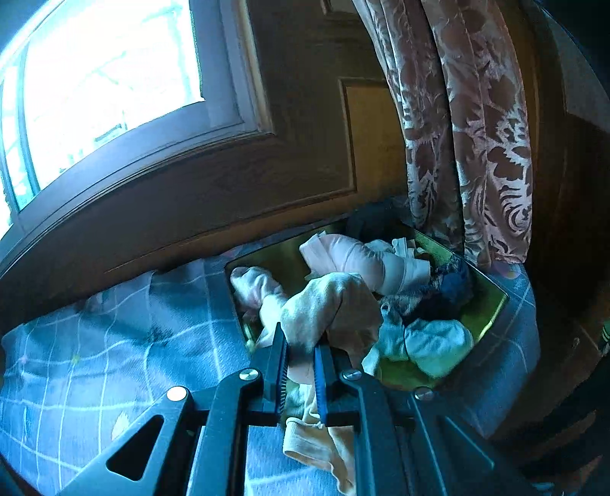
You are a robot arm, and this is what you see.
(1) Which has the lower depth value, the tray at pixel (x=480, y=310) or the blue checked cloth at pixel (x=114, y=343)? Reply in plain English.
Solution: From the camera's viewpoint, the closer of the tray at pixel (x=480, y=310) and the blue checked cloth at pixel (x=114, y=343) is the tray.
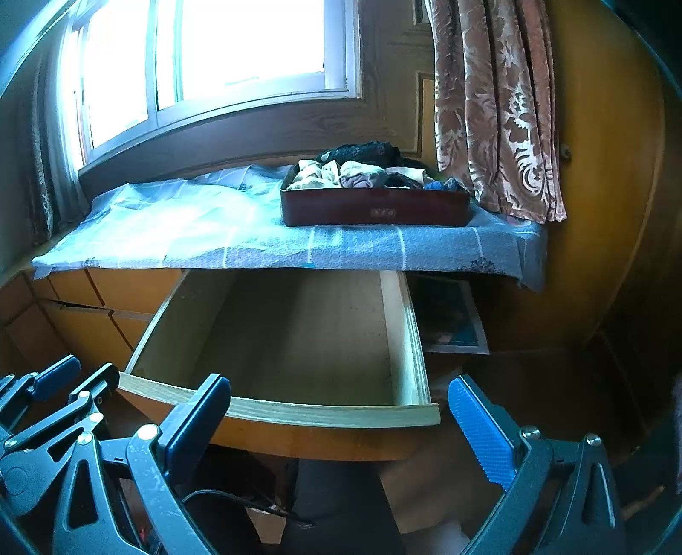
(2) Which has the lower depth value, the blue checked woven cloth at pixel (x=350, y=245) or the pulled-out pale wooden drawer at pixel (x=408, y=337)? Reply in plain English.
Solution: From the camera's viewpoint, the closer of the blue checked woven cloth at pixel (x=350, y=245) and the pulled-out pale wooden drawer at pixel (x=408, y=337) is the pulled-out pale wooden drawer.
